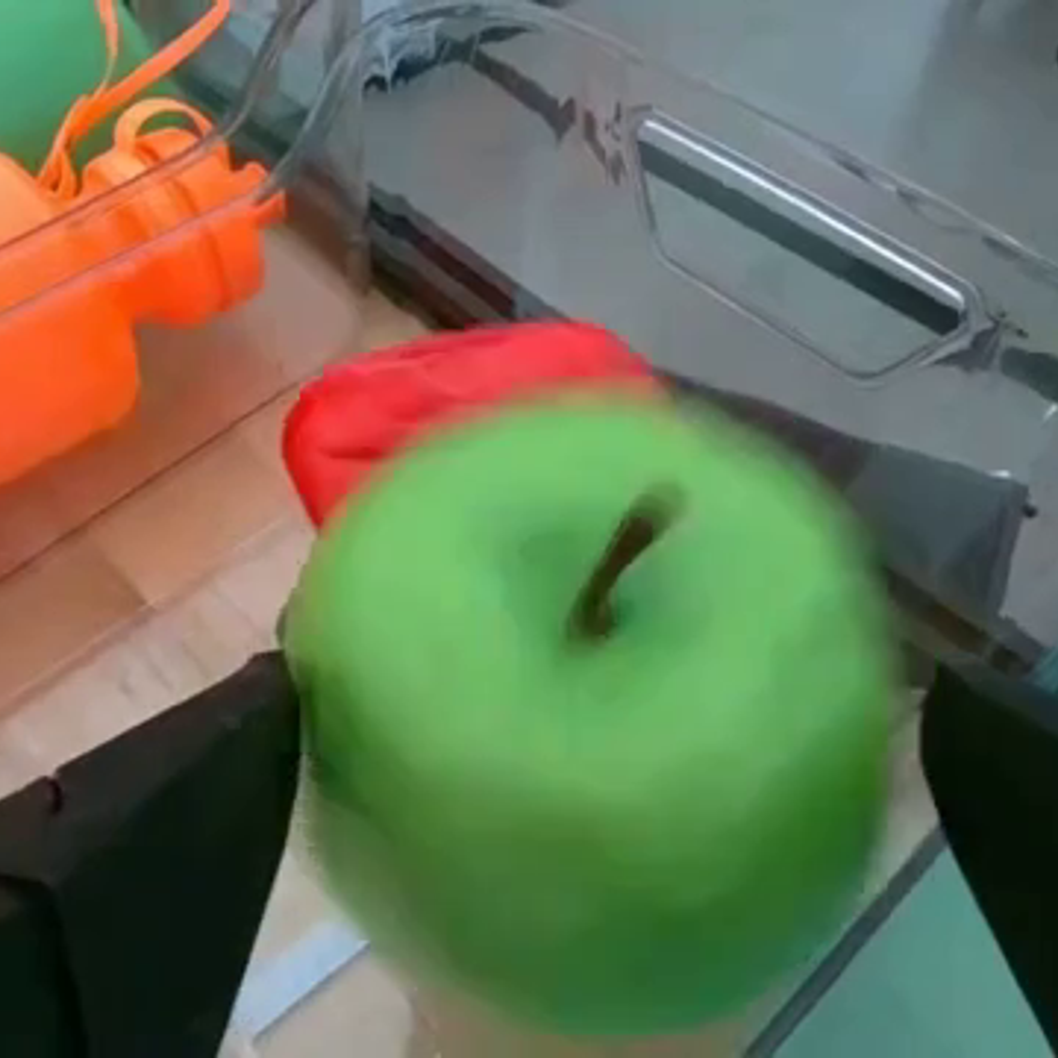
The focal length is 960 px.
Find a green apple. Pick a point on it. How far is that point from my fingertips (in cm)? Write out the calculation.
Where the fingertips would meet: pixel (608, 700), depth ≈ 10.9 cm
Green apple: pixel (586, 636), depth ≈ 10.1 cm
Forward = object depth - fingertip depth = 10.1 - 10.9 = -0.8 cm
Right of the fingertips ≈ -0.3 cm
Down from the fingertips ≈ -0.8 cm
Straight-line distance = √(forward² + right² + down²) = √((-0.8)² + (-0.3)² + (-0.8)²) = 1.2 cm
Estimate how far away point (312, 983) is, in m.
0.182
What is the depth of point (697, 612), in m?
0.101
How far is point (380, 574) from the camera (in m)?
0.104
